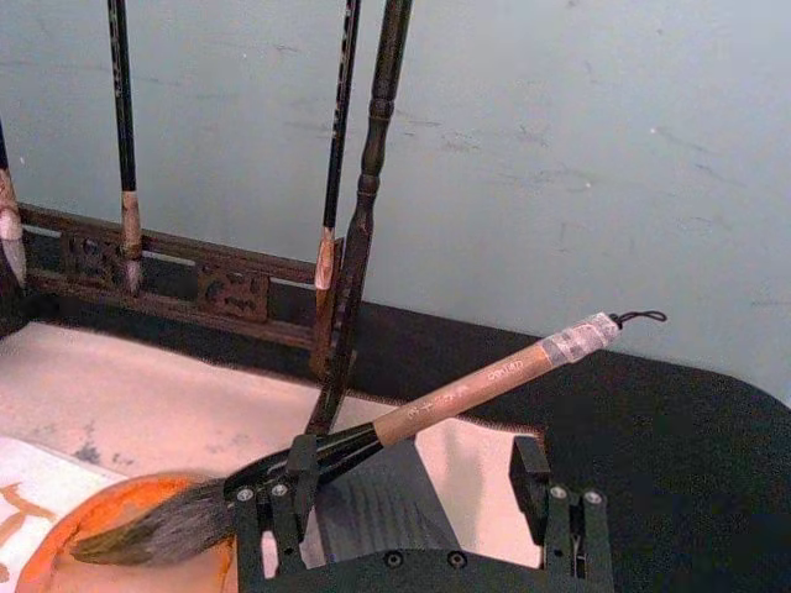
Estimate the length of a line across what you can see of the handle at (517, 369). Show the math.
Physical span ≈ 11.3 cm
Edge pixels: (378, 437), (615, 323)
Span in pixels = √((615 - 378)² + (437 - 323)²) = 263 px
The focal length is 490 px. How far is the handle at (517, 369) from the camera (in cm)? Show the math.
Distance = focal length × physical span / span in pixels = 490 × 11.3 / 263 = 21.1 cm
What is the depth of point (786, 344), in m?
0.459
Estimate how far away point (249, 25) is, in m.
0.405
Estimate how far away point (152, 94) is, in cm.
44.2
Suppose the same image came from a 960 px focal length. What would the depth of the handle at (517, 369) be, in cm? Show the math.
Distance = focal length × physical span / span in pixels = 960 × 11.3 / 263 = 41.2 cm
